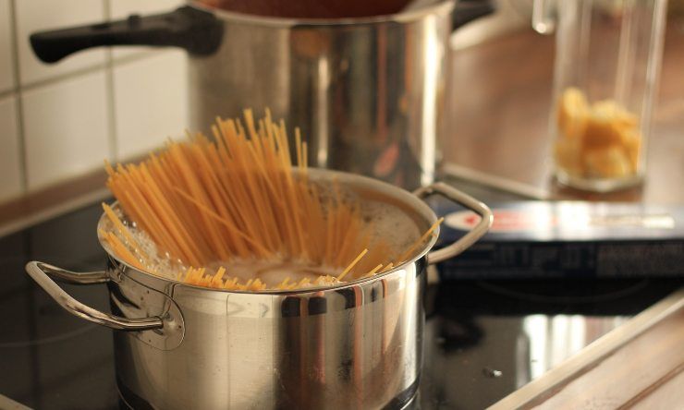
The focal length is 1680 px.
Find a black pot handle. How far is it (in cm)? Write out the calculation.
Location: (136, 32)
Opposite edges: (30, 43), (221, 27)
Apparent size = sqrt((221 - 30)**2 + (43 - 27)**2) = 192 px
Physical size ~ 14.2 cm
Distance = focal length * physical size / apparent size = 1680 * 14.2 / 192 = 124.2 cm
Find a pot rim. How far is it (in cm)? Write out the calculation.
Location: (313, 174)
Opposite edges: (125, 273), (435, 215)
Apparent size = sqrt((435 - 125)**2 + (273 - 215)**2) = 315 px
Physical size ~ 21.1 cm
Distance = focal length * physical size / apparent size = 1680 * 21.1 / 315 = 112.5 cm
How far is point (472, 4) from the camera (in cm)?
141.1
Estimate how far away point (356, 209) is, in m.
1.140
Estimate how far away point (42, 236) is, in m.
1.320
